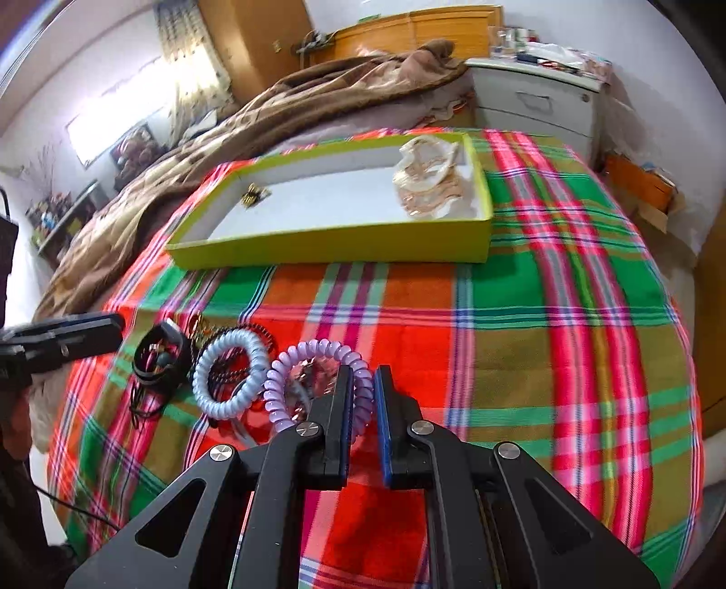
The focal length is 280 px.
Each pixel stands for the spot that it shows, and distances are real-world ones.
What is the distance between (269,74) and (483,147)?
1.954 metres

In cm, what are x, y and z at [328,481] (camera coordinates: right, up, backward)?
(-0.9, -4.8, -6.4)

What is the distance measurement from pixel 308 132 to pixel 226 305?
1.632 ft

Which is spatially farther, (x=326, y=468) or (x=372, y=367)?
(x=372, y=367)

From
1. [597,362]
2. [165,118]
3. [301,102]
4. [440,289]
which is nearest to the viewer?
[597,362]

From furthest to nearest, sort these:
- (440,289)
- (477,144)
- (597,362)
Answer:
(477,144), (440,289), (597,362)

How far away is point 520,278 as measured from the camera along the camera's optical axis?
14.6 cm

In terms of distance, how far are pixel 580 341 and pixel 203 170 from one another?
0.679 meters

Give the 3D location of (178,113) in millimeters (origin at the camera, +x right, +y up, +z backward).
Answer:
(-1524, 1593, -1535)

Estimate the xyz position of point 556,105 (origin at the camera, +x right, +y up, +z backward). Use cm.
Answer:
(51.5, 52.3, -45.3)

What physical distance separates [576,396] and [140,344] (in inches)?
11.37

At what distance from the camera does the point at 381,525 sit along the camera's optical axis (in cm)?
9.0

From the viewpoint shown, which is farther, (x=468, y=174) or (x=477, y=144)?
(x=477, y=144)

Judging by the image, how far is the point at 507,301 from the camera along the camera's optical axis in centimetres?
14.0

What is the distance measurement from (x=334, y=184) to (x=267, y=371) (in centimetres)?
20.3

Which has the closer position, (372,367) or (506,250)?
(372,367)

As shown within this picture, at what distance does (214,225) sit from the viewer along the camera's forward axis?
0.906 feet

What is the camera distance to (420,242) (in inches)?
6.23

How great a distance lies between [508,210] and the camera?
0.186 meters

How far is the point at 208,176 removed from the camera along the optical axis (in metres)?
0.415

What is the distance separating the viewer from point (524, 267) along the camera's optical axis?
0.492ft

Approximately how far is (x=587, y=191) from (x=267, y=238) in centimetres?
27.9

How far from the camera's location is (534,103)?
19.67 inches
